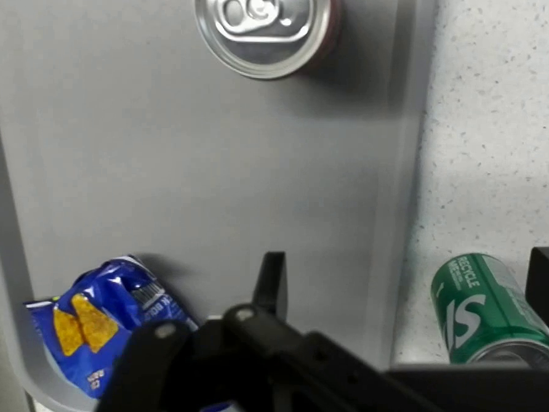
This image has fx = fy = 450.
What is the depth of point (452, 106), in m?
0.283
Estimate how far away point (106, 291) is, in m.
0.304
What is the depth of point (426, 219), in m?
0.311
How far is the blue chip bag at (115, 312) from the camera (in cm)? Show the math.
Physical size ≈ 9.8 cm
Endpoints: (52, 358), (159, 281)
Size in the image = √((159 - 52)² + (358 - 281)²) = 132 px
Depth = focal length · physical size / size in the image = 450 · 9.8 / 132 = 33.4 cm
